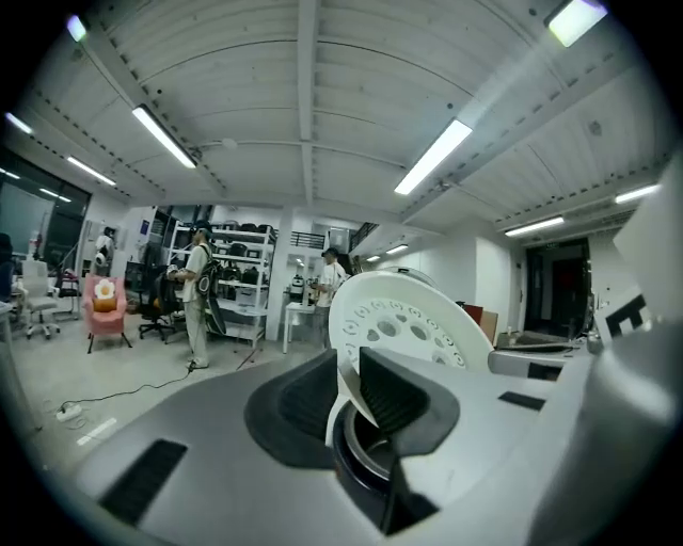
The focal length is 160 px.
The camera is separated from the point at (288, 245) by 295 centimetres.
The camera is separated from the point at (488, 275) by 270 centimetres.
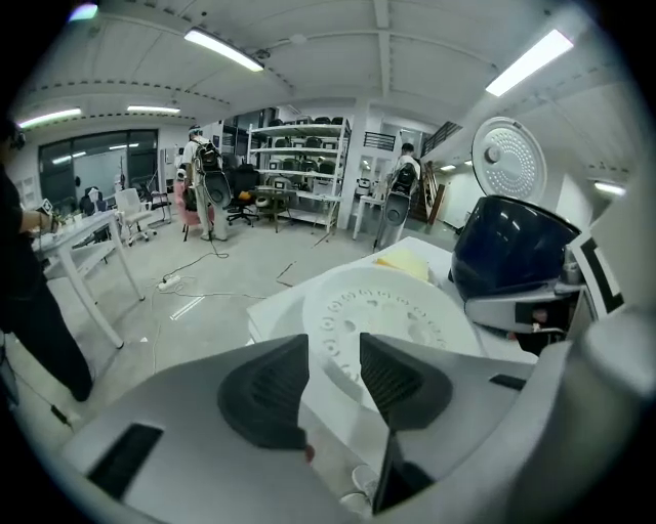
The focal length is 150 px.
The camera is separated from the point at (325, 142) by 232 centimetres.
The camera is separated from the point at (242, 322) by 96 centimetres.
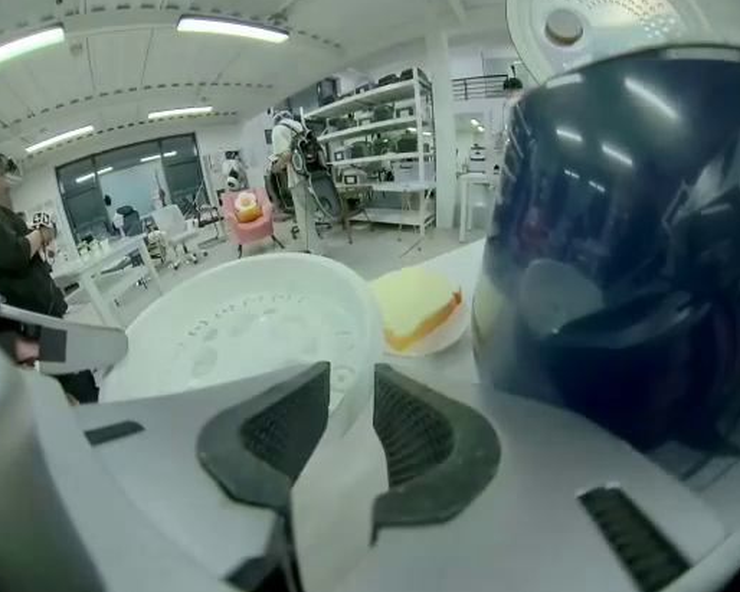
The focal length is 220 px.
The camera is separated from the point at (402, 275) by 30 centimetres.
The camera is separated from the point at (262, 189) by 269 centimetres.
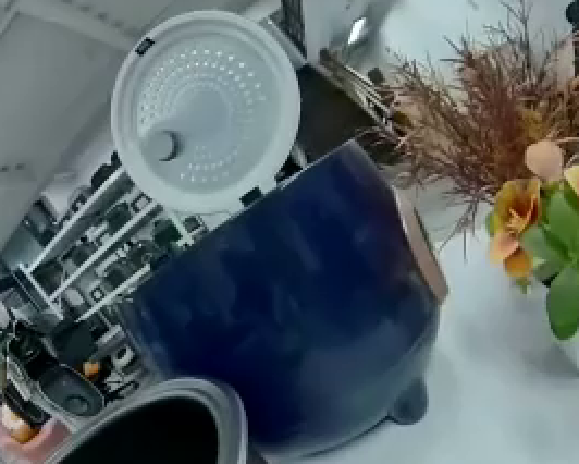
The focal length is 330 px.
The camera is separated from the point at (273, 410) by 21 centimetres.
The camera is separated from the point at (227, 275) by 20 centimetres.
